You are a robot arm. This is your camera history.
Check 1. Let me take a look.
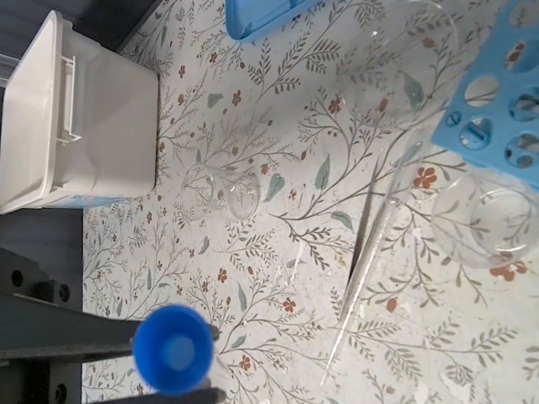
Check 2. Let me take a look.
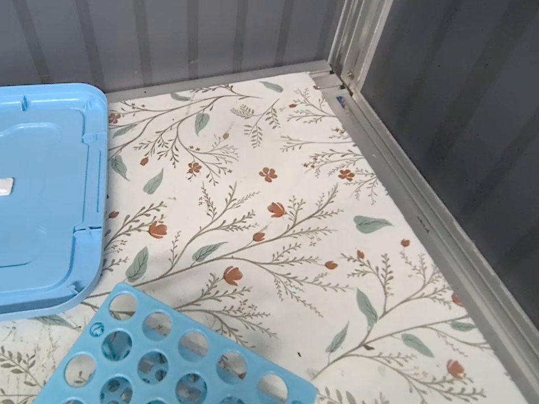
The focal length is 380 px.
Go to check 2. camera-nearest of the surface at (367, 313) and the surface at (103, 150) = the surface at (367, 313)
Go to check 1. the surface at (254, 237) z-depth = 42.5 centimetres
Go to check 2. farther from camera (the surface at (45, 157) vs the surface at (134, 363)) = the surface at (45, 157)
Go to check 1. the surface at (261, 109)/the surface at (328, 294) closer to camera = the surface at (328, 294)
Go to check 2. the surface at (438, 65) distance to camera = 41.7 centimetres
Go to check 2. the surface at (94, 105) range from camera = 38.2 centimetres
